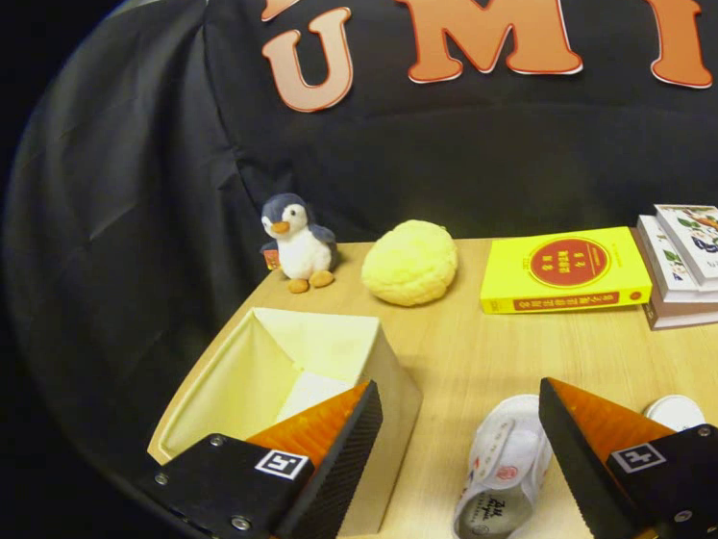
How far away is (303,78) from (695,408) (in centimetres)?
106.7

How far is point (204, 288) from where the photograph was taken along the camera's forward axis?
111.7 cm

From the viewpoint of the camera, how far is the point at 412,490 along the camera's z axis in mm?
271

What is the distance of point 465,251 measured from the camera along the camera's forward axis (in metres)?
0.637

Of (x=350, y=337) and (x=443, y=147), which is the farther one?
(x=443, y=147)

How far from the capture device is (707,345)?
221 mm

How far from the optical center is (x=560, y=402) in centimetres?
9.9

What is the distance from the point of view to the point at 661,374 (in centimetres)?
24.0

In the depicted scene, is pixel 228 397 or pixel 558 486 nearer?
pixel 558 486

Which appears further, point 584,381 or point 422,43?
point 422,43

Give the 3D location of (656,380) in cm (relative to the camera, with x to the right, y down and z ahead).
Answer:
(35.4, 17.5, 24.0)

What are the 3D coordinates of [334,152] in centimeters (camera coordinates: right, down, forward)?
(-8.4, -35.3, 79.9)

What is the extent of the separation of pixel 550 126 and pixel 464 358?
527 mm

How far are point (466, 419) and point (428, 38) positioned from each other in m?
0.766

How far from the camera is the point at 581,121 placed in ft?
1.422

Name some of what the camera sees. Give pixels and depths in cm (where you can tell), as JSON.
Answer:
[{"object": "penguin toy", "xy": [298, 241], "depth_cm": 66.3}, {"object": "wooden table", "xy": [696, 379], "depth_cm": 20.0}, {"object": "shoe", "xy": [504, 467]}, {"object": "storage box", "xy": [283, 371], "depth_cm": 44.8}]

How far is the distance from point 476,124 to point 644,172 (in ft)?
1.262

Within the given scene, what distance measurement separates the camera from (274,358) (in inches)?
17.20
